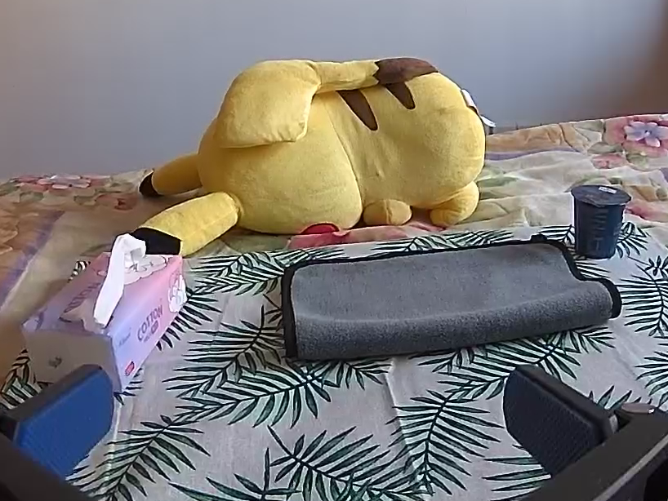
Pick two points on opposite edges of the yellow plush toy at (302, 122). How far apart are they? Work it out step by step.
Actual span ≈ 21.1 cm
Endpoints: (296, 60), (314, 224)
Span in the image = sqrt((314 - 296)^2 + (224 - 60)^2) = 165 px
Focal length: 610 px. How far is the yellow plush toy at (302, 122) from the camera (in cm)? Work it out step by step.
Distance from the camera = focal length * actual span / span in the image = 610 * 21.1 / 165 = 78.0 cm
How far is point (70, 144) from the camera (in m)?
1.757
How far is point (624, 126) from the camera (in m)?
1.040
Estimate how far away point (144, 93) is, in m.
1.710
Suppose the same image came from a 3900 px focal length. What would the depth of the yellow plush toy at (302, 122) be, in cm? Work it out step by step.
Distance from the camera = focal length * actual span / span in the image = 3900 * 21.1 / 165 = 498.7 cm
